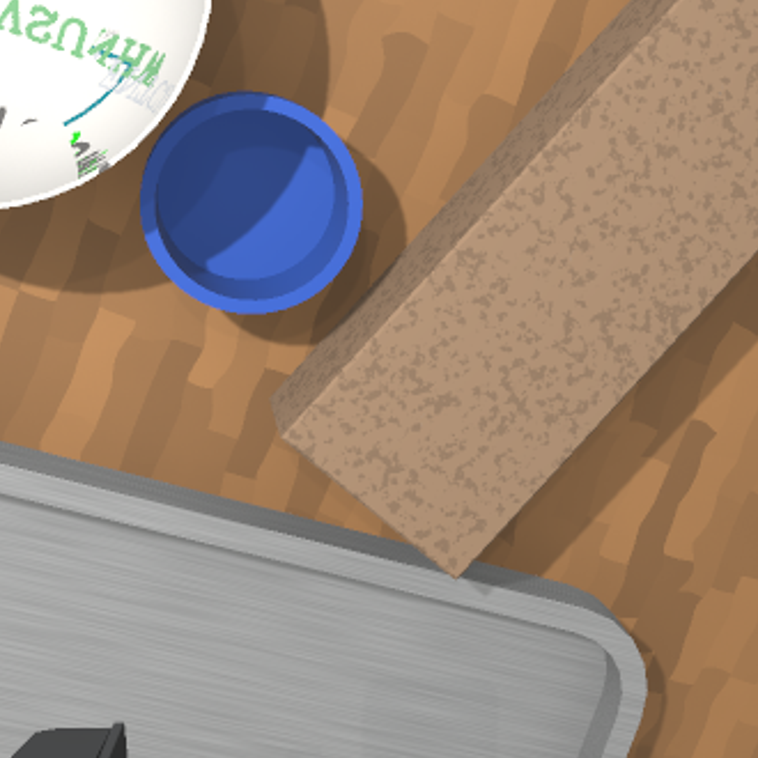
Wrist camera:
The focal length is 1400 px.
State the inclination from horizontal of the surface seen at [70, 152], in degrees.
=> 68 deg
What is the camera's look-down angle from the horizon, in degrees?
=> 72 deg
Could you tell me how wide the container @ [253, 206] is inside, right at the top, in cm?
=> 4.6 cm
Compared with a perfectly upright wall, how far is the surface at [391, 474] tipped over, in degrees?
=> 90 deg
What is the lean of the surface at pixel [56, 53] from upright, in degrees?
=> 50 deg
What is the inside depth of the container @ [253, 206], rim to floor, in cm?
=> 2.3 cm
